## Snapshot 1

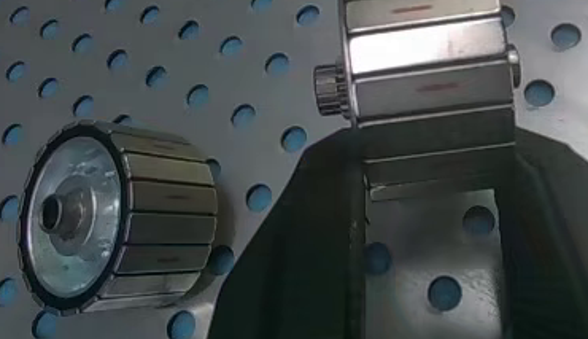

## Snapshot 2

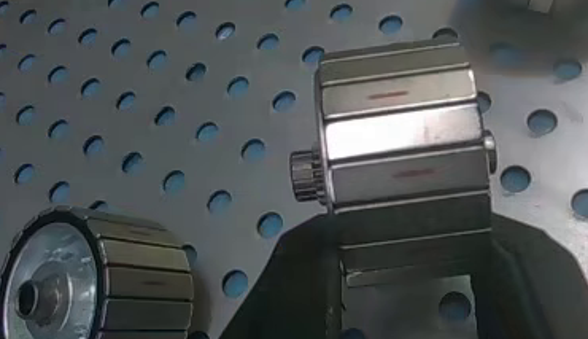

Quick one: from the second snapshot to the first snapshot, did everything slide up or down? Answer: up
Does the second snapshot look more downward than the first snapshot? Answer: no
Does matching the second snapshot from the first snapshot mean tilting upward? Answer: yes
